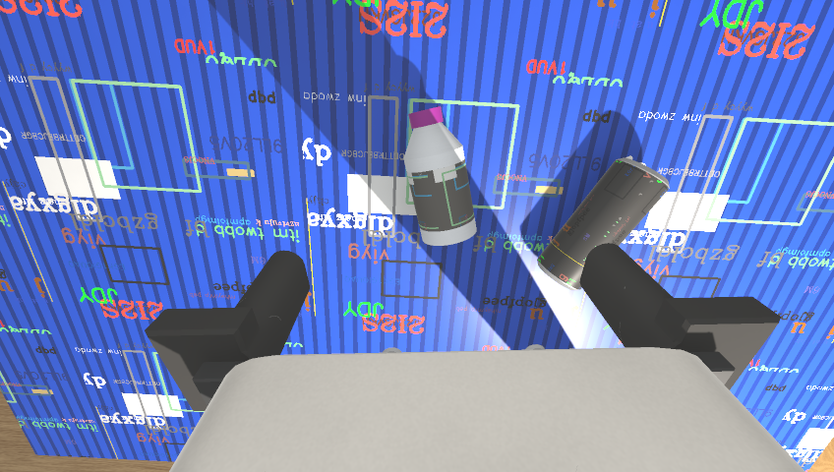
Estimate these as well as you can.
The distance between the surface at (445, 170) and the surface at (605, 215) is 6.3 inches.
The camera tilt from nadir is 21°.
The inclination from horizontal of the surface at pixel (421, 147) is 40°.
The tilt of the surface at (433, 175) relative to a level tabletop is 8°.
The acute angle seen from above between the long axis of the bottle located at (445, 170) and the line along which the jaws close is 79°.
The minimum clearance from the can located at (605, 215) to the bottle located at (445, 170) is 3.2 inches.
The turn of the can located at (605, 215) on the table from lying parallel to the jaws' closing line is 59°.
